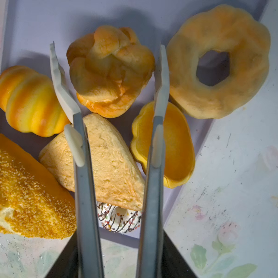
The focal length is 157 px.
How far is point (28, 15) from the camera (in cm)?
18.4
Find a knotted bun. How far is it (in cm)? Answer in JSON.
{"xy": [110, 72], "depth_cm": 15.7}
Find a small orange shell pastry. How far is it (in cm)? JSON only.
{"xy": [175, 144], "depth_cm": 17.0}
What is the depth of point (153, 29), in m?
0.186
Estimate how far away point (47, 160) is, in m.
0.201
